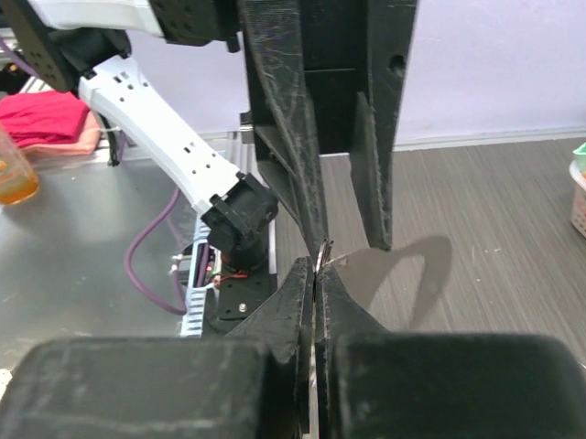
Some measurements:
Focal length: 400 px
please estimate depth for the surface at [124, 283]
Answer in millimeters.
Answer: approximately 589 mm
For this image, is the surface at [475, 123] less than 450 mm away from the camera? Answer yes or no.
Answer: no
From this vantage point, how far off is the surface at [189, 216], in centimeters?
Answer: approximately 66.4 cm
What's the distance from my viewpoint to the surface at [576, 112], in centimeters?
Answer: approximately 78.4 cm
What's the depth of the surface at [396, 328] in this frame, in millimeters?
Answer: approximately 509 mm
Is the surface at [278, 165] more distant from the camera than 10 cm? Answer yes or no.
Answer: yes
